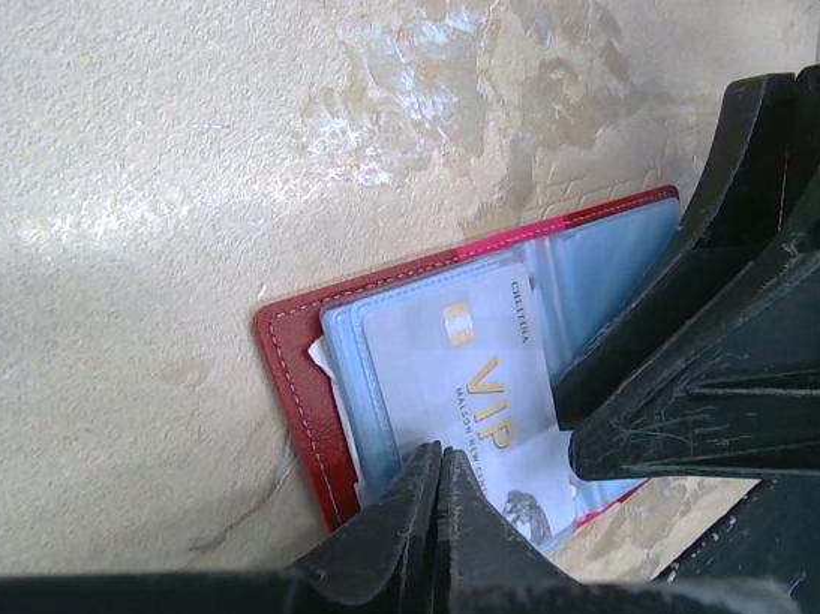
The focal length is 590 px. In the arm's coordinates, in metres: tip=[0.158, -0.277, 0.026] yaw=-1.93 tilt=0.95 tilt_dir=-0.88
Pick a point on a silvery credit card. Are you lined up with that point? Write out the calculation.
Silvery credit card: pixel (457, 348)
Where the gripper would land, going straight down: (411, 450)
Offset right in the picture ≈ 0.008 m
Offset up in the picture ≈ 0.028 m
Picture right, in the arm's axes = (cos(yaw), sin(yaw)) = (cos(-1.93), sin(-1.93)) = (-0.352, -0.936)
Picture up, in the arm's axes = (-sin(yaw), cos(yaw)) = (0.936, -0.352)
Move = offset right · picture right + offset up · picture up = 0.008 · (-0.352, -0.936) + 0.028 · (0.936, -0.352) = (0.023, -0.017) m
Target = tip + move = (0.158, -0.277) + (0.023, -0.017) = (0.181, -0.294) m
Distance to move = √(0.023² + (-0.017)²) = 0.029 m
Lined up (within 0.02 m)? 0.029 ≥ 0.02, so no
